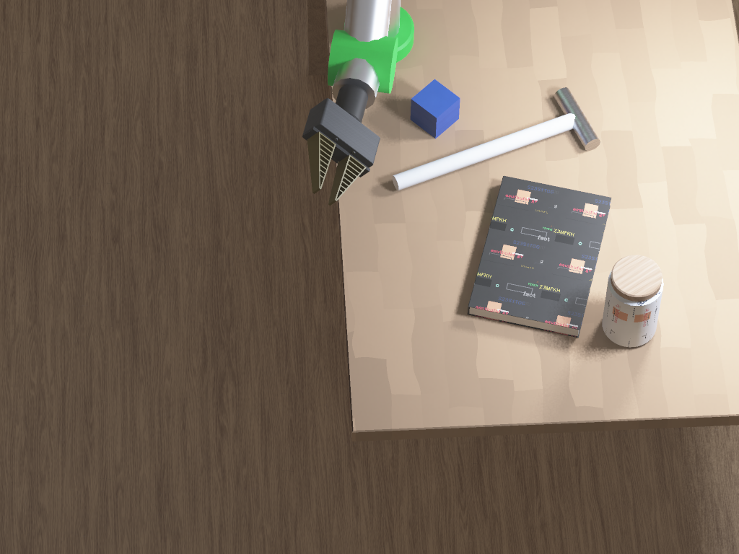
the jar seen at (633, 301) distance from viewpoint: 430 cm
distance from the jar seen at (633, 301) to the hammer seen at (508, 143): 41 cm
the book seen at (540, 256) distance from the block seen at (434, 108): 30 cm
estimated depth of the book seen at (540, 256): 446 cm
